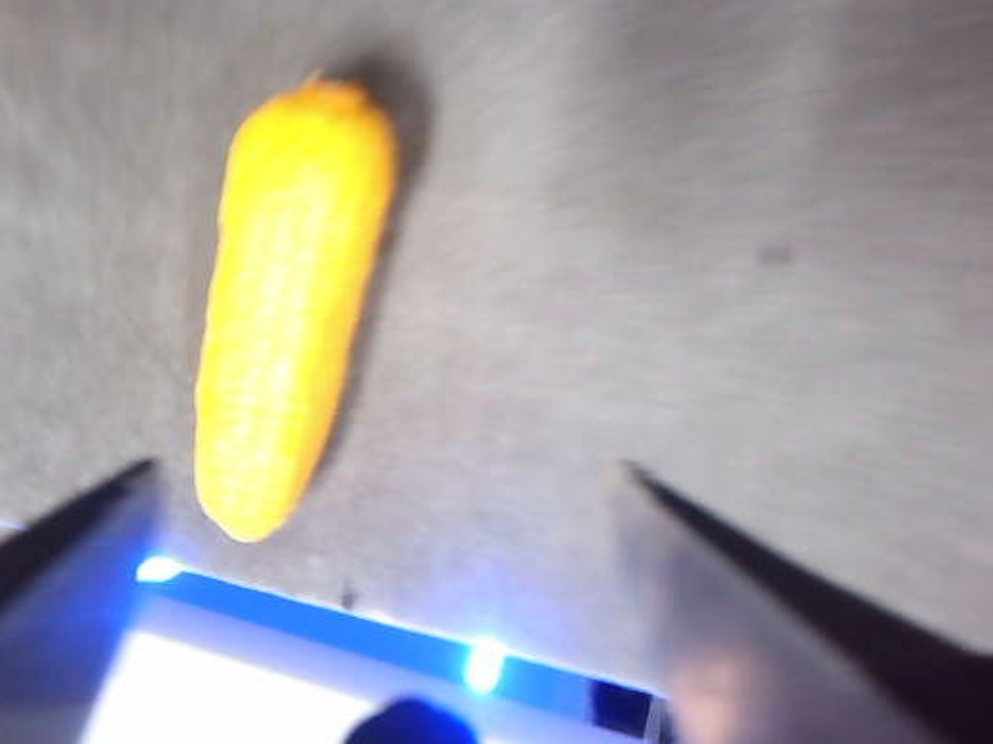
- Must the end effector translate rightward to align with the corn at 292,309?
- no
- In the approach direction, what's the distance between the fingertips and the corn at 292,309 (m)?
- 0.099 m
